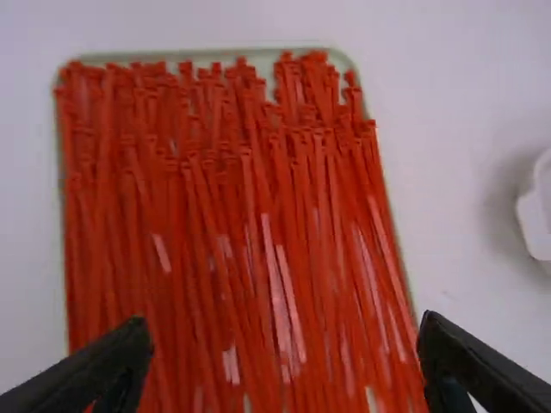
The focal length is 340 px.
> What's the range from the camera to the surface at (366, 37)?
Looks like 345 millimeters.
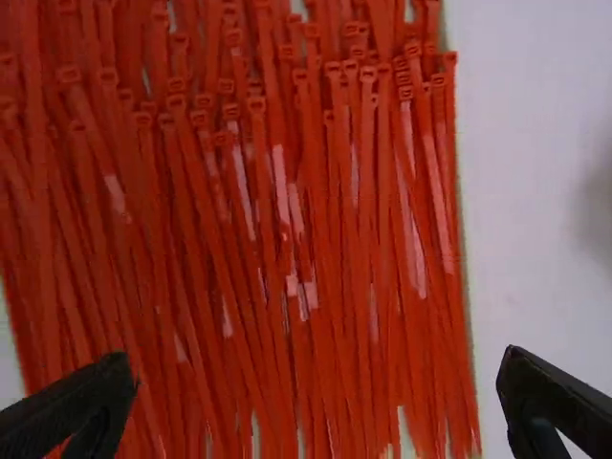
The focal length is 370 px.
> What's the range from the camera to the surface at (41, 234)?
Looks like 187 millimeters.
